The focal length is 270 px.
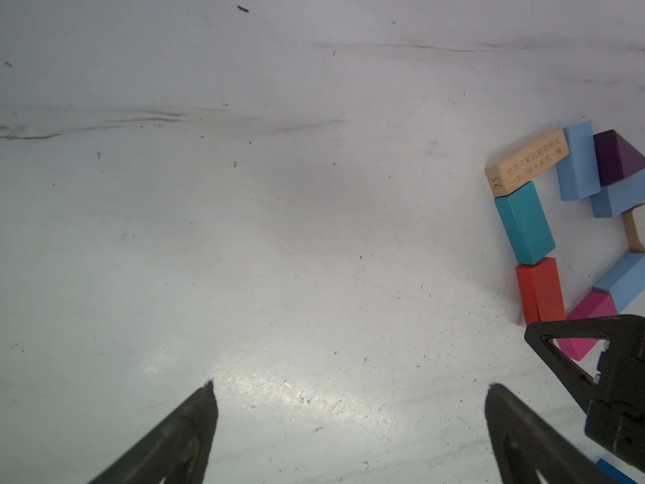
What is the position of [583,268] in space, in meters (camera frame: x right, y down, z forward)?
(0.253, 0.024, 0.248)

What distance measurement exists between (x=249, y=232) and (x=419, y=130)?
14.3 centimetres

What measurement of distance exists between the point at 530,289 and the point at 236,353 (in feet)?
0.775

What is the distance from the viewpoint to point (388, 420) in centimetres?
21.0

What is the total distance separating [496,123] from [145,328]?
291 mm

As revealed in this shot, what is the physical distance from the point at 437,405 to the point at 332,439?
9.0 centimetres

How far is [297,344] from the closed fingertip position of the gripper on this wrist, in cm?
10.0

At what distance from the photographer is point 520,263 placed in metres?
0.229

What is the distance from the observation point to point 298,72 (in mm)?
181

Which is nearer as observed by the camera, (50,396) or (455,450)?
(50,396)

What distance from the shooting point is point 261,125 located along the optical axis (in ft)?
0.582

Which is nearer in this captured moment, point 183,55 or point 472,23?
point 183,55

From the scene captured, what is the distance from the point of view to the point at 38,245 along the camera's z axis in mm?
157

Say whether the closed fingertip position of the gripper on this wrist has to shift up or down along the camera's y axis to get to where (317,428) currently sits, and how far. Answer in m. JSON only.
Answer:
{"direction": "down", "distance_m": 0.076}

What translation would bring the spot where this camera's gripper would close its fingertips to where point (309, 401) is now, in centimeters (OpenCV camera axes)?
(-1.4, 5.6, 10.0)

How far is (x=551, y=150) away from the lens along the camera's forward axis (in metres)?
0.214

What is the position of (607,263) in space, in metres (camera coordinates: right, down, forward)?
(0.286, 0.020, 0.255)

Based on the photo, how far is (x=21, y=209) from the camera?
0.507 feet

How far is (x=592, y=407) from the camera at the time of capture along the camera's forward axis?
5.63 inches

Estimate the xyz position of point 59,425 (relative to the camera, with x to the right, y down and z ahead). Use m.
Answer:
(-0.149, 0.098, 0.164)

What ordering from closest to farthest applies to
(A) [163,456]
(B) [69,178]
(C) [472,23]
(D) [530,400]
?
1. (A) [163,456]
2. (B) [69,178]
3. (C) [472,23]
4. (D) [530,400]

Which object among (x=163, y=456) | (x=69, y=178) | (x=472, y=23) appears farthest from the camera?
(x=472, y=23)

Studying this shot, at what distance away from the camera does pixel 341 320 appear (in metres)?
0.197

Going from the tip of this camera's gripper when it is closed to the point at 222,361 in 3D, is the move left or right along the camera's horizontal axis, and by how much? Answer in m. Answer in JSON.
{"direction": "left", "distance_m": 0.070}

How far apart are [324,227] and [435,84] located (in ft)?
0.440

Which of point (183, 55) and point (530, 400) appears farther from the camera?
point (530, 400)

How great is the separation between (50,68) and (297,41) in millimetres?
136
